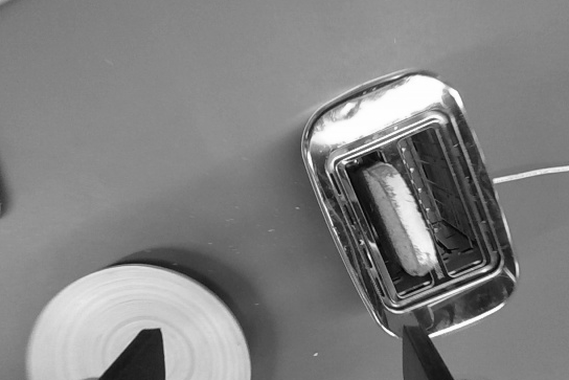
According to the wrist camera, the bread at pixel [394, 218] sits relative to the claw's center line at 0.009 m up.
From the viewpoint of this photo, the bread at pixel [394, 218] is 0.362 m away.
